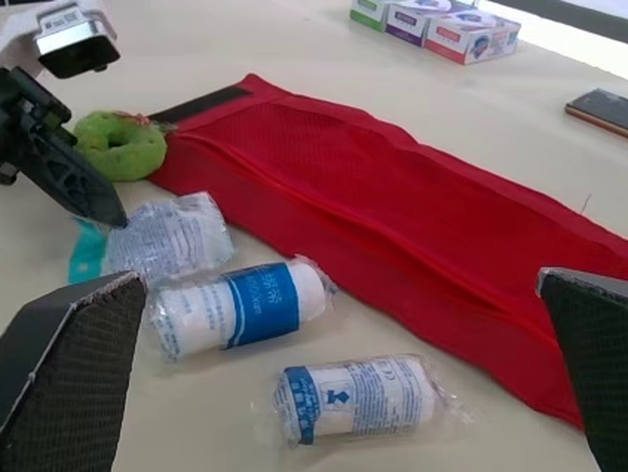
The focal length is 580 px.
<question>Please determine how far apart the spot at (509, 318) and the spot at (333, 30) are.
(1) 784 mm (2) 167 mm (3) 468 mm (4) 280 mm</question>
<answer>3</answer>
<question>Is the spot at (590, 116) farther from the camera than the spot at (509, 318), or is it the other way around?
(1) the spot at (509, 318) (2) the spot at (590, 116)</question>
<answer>2</answer>
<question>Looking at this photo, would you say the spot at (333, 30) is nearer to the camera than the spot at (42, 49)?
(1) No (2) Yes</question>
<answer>1</answer>
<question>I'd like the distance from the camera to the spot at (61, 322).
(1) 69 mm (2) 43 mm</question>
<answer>1</answer>
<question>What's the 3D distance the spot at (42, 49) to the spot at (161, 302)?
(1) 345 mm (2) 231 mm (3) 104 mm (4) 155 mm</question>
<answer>4</answer>
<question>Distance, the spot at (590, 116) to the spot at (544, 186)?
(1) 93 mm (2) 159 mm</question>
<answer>2</answer>
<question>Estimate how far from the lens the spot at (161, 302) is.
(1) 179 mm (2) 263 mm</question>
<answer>2</answer>
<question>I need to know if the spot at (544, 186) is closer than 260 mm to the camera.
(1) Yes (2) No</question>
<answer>2</answer>
